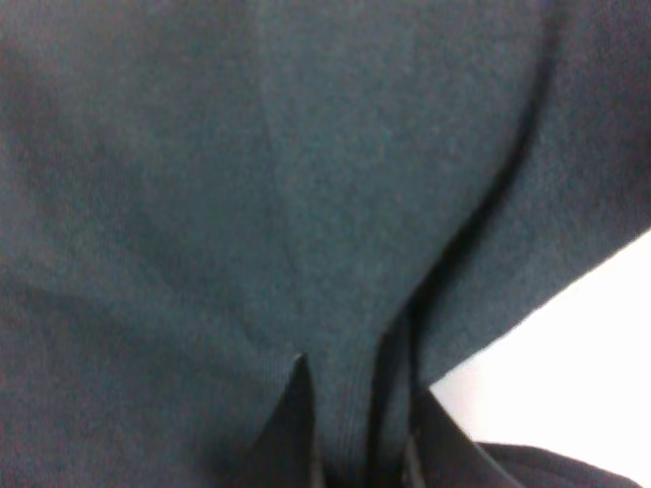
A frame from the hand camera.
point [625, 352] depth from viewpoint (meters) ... 0.173
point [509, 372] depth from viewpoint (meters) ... 0.174
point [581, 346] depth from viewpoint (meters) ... 0.173
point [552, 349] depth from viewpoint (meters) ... 0.173
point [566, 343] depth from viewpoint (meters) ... 0.172
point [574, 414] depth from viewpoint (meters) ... 0.177
